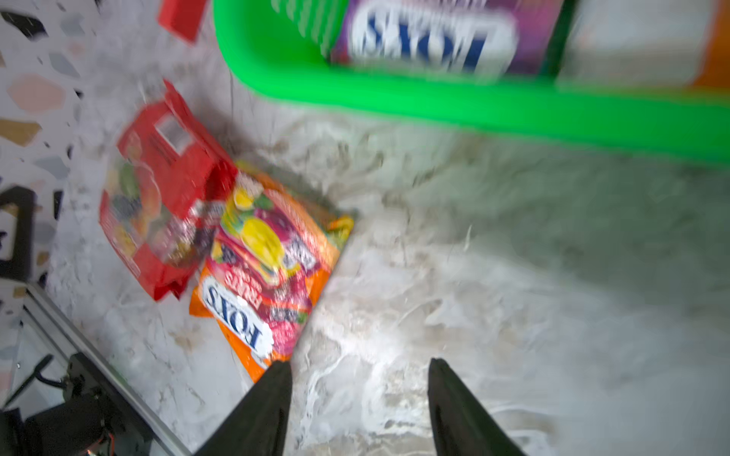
aim check on the orange candy bag at (280, 239), tolerance 1 inch
Return a boolean.
Answer:
false
left/right + up/down from the tool axis to the red candy bag at (171, 178)
Answer:
7.1 inches to the left and 0.7 inches up to line up with the red candy bag at (171, 178).
Would the hand remain short of the red candy bag at (171, 178) following a 4 inches forward move along its axis? Return a boolean.
Answer:
true
How far past the fingertips, in the pointing direction, is the orange candy bag at (280, 239)?
Answer:
I'd say 5.0 inches.
